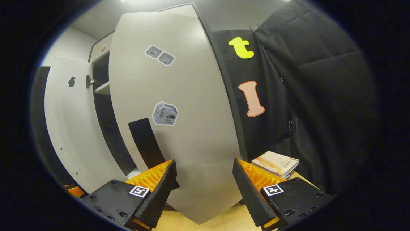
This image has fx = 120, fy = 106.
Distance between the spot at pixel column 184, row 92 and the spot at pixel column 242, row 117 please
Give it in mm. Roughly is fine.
approximately 642 millimeters
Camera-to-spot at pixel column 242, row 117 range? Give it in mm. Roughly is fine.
approximately 807 millimeters
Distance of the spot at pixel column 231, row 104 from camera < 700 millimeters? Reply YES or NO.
YES
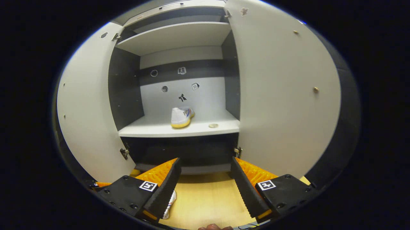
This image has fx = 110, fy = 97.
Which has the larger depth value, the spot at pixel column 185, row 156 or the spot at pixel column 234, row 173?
the spot at pixel column 185, row 156
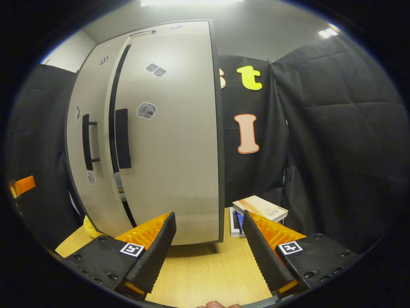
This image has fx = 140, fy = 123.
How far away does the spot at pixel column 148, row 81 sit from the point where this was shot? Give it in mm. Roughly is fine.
approximately 245 millimeters
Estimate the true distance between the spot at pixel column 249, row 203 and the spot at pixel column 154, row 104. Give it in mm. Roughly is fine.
approximately 671 millimeters
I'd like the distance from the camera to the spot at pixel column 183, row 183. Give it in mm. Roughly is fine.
approximately 303 millimeters
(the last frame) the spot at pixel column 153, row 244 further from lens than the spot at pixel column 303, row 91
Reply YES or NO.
NO
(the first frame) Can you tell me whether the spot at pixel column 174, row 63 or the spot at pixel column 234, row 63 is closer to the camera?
the spot at pixel column 174, row 63
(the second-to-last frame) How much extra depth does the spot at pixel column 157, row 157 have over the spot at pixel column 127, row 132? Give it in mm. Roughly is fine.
approximately 115 millimeters
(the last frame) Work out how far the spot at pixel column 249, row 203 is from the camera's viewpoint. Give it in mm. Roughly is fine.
approximately 661 millimeters
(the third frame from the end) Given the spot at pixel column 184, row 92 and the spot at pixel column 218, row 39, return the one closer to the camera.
the spot at pixel column 184, row 92
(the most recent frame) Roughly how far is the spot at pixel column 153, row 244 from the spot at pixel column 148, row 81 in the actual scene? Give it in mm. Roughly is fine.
approximately 321 millimeters
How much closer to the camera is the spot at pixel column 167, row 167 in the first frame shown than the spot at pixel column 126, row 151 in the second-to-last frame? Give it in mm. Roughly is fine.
201 millimeters
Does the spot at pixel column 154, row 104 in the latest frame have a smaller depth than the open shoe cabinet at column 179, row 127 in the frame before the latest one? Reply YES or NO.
YES
